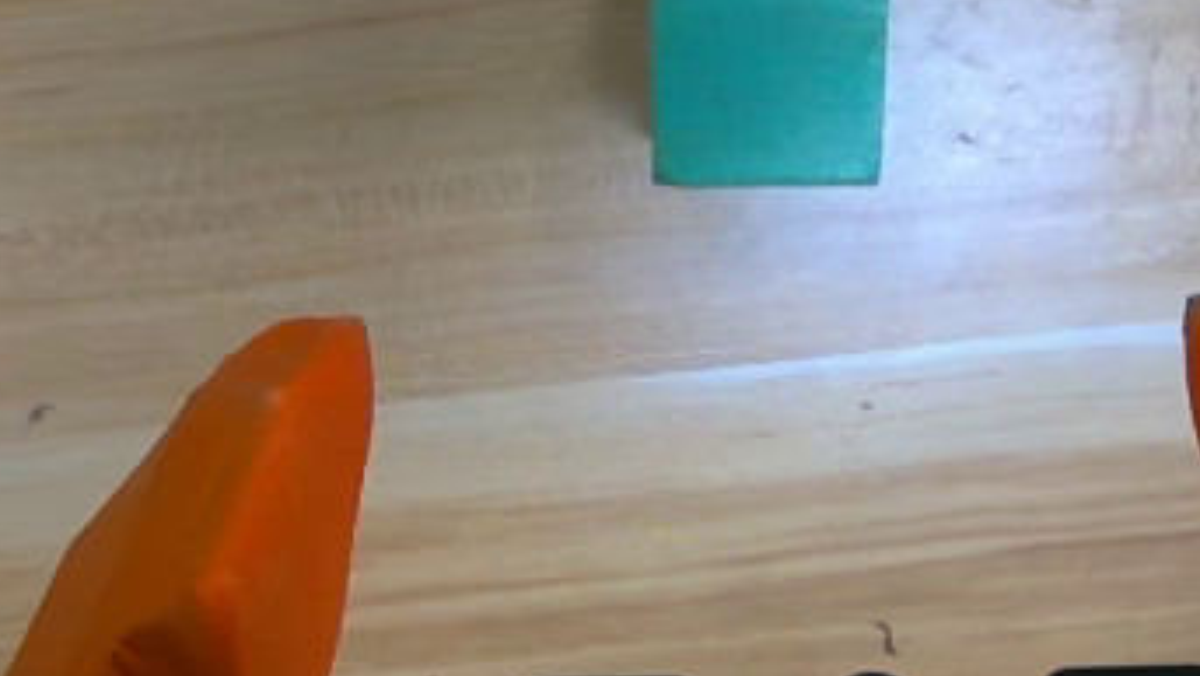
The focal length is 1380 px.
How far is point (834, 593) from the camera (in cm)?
31.2
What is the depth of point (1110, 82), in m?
0.279
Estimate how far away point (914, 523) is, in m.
0.307
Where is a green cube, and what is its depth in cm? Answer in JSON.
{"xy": [764, 26], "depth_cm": 23.2}
